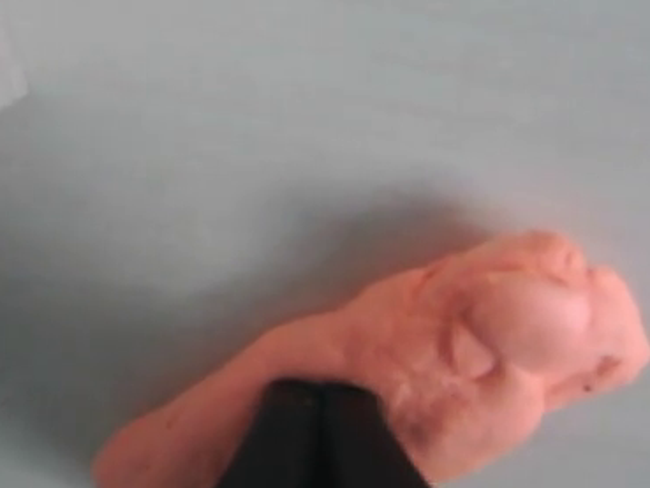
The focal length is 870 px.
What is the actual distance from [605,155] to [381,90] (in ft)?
0.093

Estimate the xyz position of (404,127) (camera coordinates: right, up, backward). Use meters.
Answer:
(0.010, 0.014, -0.105)

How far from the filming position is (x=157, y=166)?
0.110 metres

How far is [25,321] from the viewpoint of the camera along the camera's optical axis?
0.398 feet

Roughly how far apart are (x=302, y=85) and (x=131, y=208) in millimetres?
28

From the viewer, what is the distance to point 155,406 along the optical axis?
12.7cm

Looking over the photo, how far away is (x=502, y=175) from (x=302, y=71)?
2.8 centimetres

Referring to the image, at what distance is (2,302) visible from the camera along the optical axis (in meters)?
0.120

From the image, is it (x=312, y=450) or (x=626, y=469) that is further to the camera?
(x=626, y=469)

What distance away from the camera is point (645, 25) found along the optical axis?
0.322 feet

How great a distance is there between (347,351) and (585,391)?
0.098 feet

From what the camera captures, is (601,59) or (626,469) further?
(626,469)

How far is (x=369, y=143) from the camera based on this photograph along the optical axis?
0.350ft

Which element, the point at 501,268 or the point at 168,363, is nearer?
the point at 501,268

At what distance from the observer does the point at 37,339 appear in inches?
4.83

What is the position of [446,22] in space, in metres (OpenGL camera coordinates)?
(0.014, 0.026, -0.099)

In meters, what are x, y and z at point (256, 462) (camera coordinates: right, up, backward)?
(-0.007, -0.023, -0.094)

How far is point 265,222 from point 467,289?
0.092 ft

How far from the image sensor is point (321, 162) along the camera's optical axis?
0.108 meters

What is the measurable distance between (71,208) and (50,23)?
24mm

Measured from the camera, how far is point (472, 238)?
0.111 m
